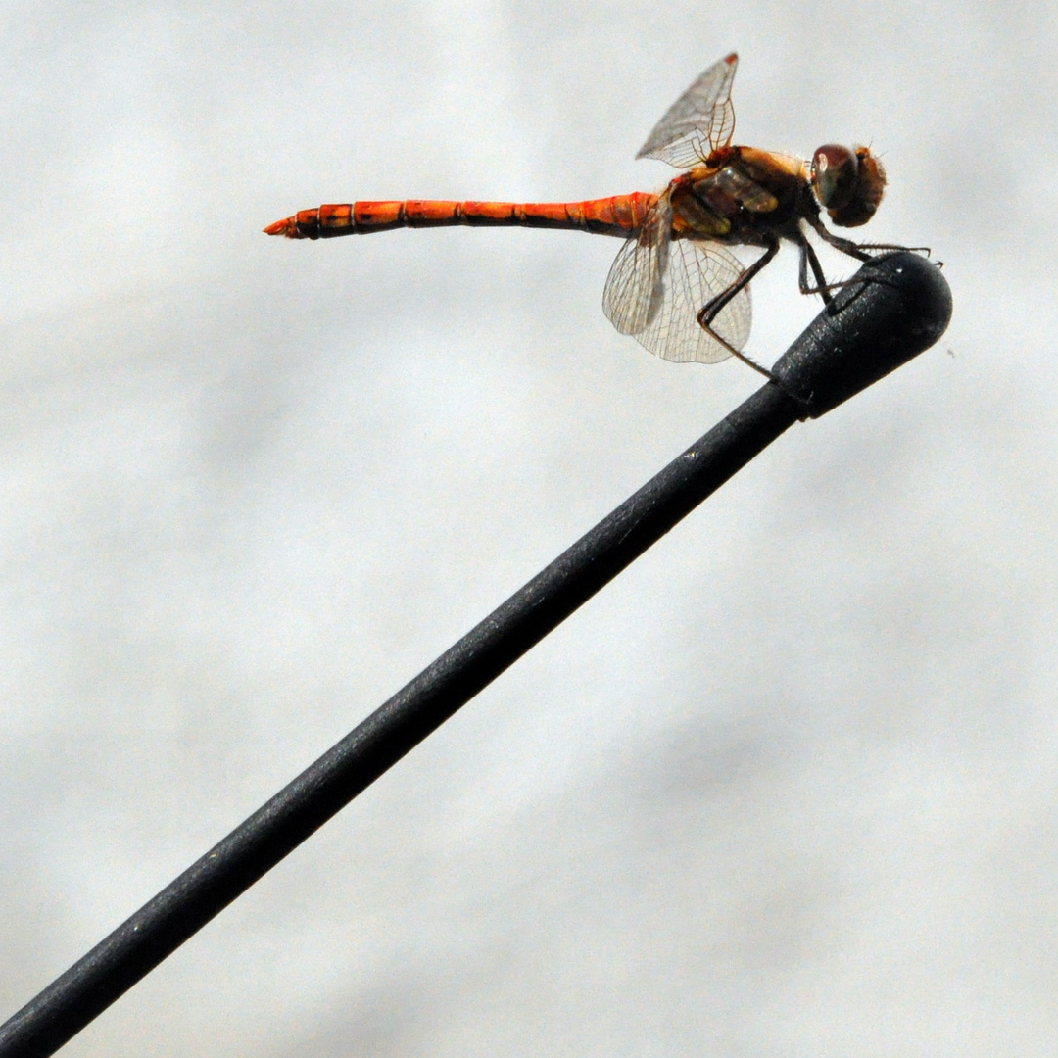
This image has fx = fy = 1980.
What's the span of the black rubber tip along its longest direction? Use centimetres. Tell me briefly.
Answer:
Estimated 1.1 centimetres.
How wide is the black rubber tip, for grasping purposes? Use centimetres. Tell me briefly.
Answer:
About 0.6 centimetres, judging by the image.
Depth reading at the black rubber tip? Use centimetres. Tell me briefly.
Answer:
Roughly 11.6 centimetres from the viewpoint.
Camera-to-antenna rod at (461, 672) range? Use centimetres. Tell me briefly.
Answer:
The camera is 11.3 centimetres from the antenna rod at (461, 672).
